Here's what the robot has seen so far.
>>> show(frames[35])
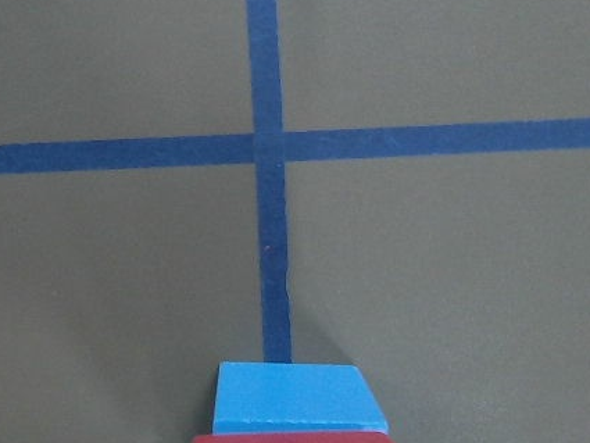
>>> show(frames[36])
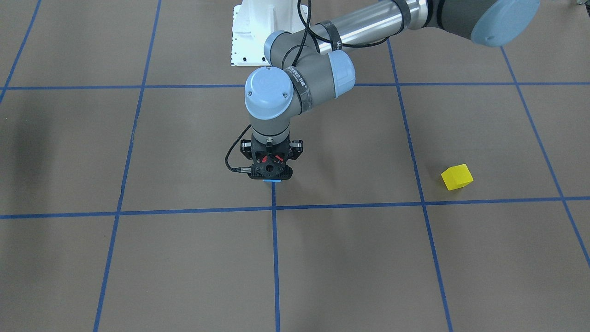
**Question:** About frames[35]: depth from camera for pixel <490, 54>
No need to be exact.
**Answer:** 22 cm

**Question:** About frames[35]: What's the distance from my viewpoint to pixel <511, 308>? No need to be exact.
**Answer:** 23 cm

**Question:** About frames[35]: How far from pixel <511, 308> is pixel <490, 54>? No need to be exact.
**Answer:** 9 cm

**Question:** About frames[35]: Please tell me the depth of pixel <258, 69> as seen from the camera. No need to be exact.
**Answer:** 21 cm

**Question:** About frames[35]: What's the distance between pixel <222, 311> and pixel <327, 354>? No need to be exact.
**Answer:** 4 cm

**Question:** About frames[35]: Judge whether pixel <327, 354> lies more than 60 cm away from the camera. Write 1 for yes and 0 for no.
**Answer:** 0

